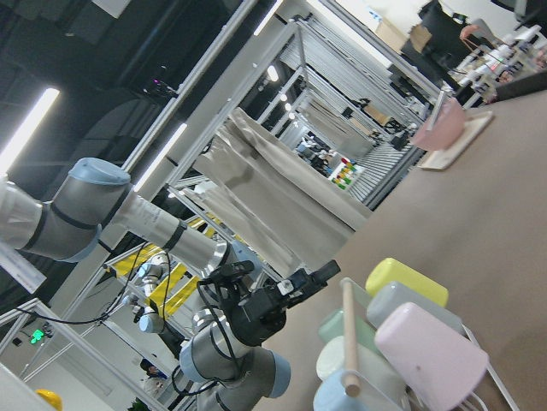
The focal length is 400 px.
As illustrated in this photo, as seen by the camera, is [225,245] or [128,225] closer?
[128,225]

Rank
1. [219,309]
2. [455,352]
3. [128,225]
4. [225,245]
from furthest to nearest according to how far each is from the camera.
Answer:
1. [225,245]
2. [128,225]
3. [219,309]
4. [455,352]

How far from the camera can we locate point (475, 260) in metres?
0.681

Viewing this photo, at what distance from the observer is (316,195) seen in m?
2.106

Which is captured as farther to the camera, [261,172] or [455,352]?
[261,172]

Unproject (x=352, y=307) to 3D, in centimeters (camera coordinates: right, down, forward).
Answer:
(9.6, 12.7, 48.7)

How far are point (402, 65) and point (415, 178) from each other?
439 millimetres

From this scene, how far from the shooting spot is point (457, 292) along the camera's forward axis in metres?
0.658

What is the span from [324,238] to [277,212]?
302 mm

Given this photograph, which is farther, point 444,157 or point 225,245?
point 444,157

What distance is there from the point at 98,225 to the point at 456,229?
0.818m

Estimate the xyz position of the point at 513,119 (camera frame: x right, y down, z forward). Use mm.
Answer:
(612, -217, 1012)

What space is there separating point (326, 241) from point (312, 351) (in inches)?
44.90

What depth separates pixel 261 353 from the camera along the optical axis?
0.718m

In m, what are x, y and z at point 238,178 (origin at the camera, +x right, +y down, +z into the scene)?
(-0.209, -0.147, 2.258)

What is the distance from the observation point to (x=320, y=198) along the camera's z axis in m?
2.102

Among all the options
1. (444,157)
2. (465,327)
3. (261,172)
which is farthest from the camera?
(261,172)

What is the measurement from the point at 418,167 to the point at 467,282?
0.935 meters

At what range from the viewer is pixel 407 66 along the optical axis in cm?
149.3

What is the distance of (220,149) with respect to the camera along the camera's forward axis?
2229 millimetres

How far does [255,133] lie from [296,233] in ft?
1.965

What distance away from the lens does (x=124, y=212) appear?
3.089ft

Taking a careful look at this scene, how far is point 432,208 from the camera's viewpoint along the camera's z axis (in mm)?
1048
